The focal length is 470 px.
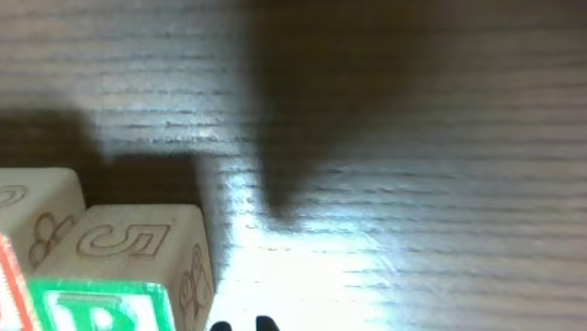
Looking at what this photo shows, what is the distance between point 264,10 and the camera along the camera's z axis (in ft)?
0.304

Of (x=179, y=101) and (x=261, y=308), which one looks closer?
(x=179, y=101)

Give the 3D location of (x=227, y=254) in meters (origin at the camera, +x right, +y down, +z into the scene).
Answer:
(-0.017, 0.022, 0.117)

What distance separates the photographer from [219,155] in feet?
0.347

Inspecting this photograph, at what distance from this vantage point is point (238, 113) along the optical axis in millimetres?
102

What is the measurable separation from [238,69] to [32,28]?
45 millimetres

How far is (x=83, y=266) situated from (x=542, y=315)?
0.344 feet

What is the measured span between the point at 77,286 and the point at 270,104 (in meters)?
0.053

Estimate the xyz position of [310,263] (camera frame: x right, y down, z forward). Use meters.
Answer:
(0.004, 0.024, 0.116)

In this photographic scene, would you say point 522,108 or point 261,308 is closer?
point 522,108

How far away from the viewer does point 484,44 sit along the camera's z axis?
0.307ft

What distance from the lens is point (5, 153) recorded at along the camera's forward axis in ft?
0.357

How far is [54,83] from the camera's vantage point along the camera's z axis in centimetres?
10.1

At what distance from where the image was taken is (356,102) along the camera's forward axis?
0.099 metres

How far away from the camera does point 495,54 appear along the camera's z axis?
0.094m

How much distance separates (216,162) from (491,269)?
0.067 meters

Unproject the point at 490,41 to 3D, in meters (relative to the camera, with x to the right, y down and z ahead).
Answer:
(0.036, -0.023, 0.093)

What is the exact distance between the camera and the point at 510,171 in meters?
0.103

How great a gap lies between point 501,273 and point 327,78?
6.1 centimetres

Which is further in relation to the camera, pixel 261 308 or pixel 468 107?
pixel 261 308

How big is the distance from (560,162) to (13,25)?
0.117 metres
